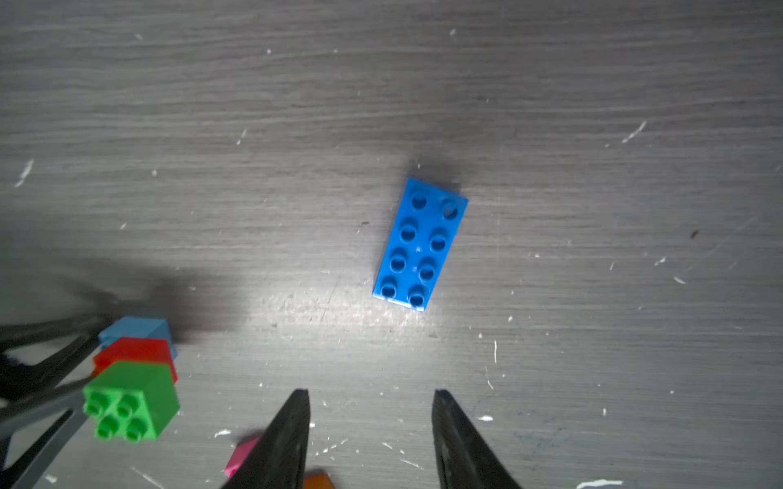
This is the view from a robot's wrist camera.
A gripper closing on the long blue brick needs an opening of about 1.2 inches.
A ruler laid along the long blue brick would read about 2.4 inches.
